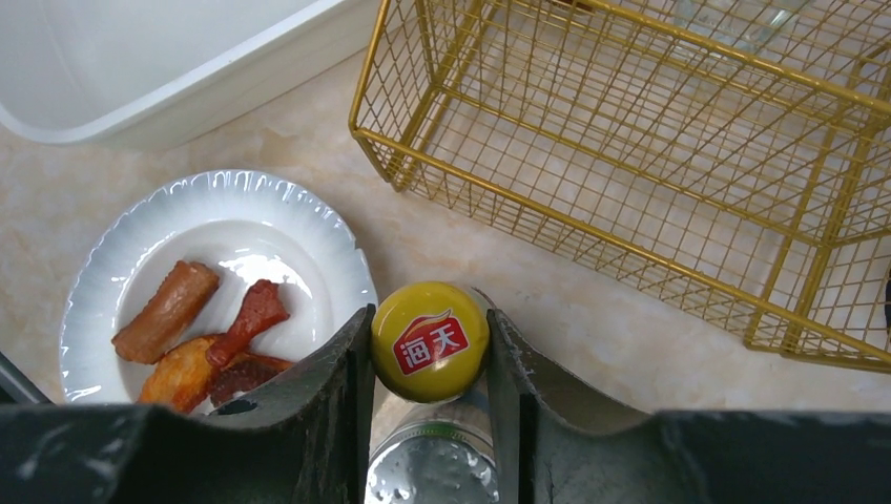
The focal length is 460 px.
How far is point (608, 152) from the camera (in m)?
0.314
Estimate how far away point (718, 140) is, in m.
0.310
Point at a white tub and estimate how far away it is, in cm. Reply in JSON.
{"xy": [128, 74], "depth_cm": 35.1}
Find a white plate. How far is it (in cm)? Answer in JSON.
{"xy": [233, 219], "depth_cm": 29.7}
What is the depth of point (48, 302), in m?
0.333
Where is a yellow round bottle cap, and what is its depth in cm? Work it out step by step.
Location: (428, 326)
Endpoints: (430, 281), (430, 401)
Span in pixels = 401 - 281 = 120 px
True span: about 3.1 cm
Depth = focal length * true span / span in pixels = 460 * 3.1 / 120 = 11.9 cm
